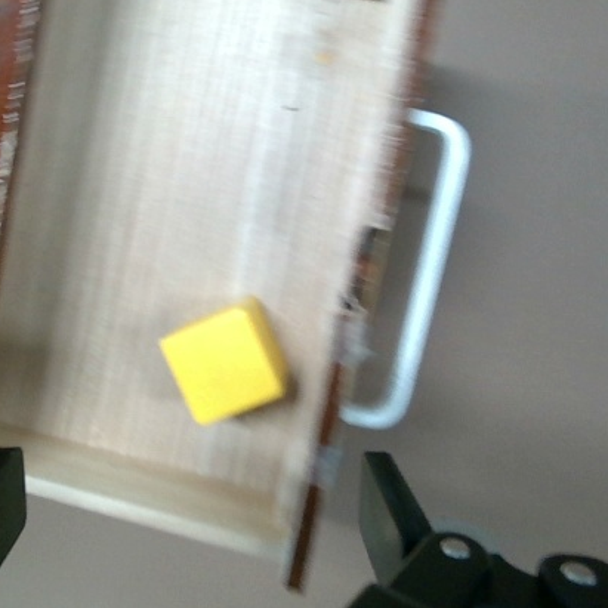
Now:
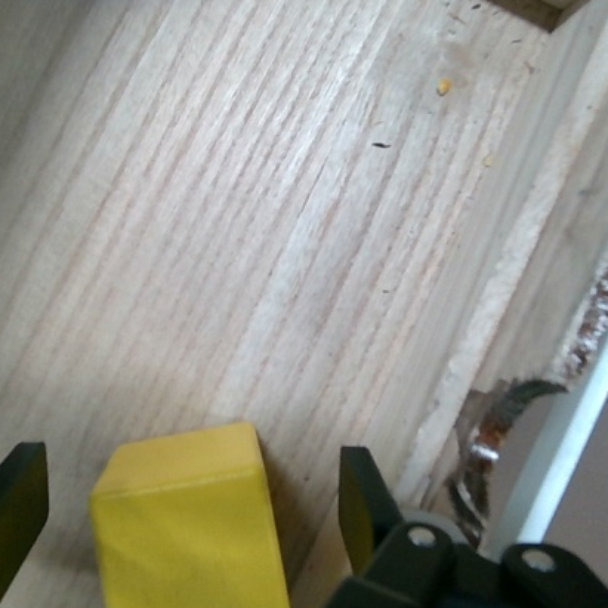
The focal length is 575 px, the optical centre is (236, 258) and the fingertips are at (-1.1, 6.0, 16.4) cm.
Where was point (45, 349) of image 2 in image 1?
[128, 280]
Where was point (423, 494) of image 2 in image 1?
[340, 307]
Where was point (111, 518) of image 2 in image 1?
[178, 354]
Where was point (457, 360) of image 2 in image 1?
[344, 228]
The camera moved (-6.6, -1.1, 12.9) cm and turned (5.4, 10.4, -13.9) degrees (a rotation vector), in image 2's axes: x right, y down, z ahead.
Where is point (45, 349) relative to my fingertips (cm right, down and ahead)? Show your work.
Same point in image 1: (128, 280)
Lens distortion: small
With the camera's turn undone = (128, 280) rotated by (-5.4, -10.4, 13.9) degrees = (6, 295)
Shift in y = 295 - 349 = -54 px
Pixels from centre = 295 - 258 = 37 px
Depth = (focal length * move down - pixels from centre * move ahead) / shift = (575 * (-1.1) - 37 * 12.9) / (-54) = (-632.5 - 477.3) / (-54) = -1109.8 / (-54) = 20.6 cm
Right of the camera = (x - centre x) * depth / focal length = (45 - 236) * 20.6 / 575 = -6.8 cm
Down from the camera = (y - centre y) * depth / focal length = (349 - 258) * 20.6 / 575 = 3.3 cm
From the fingertips = (right, down, depth) - fingertips = (-6.8, 3.3, 20.6) - (-1.1, 6.0, 16.4) = (-5.7, -2.7, 4.2) cm
If I closed now, would that point be between the fingertips? no
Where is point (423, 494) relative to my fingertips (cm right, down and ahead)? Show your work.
Same point in image 1: (340, 307)
Lens distortion: small
With the camera's turn undone = (340, 307) rotated by (-5.4, -10.4, 13.9) degrees = (215, 372)
Shift in x = 215 - 423 = -208 px
Pixels from centre = 215 - 236 = -21 px
Depth = (focal length * move right - pixels from centre * move ahead) / shift = (575 * (-6.6) - (-21) * 12.9) / (-208) = (-3795 - (-270.9)) / (-208) = -3524.1 / (-208) = 16.9 cm
Right of the camera = (x - centre x) * depth / focal length = (423 - 236) * 16.9 / 575 = 5.5 cm
Down from the camera = (y - centre y) * depth / focal length = (494 - 258) * 16.9 / 575 = 6.9 cm
From the fingertips = (right, down, depth) - fingertips = (5.5, 6.9, 16.9) - (-1.1, 6.0, 16.4) = (6.6, 0.9, 0.5) cm
If I closed now, would that point be between the fingertips? no
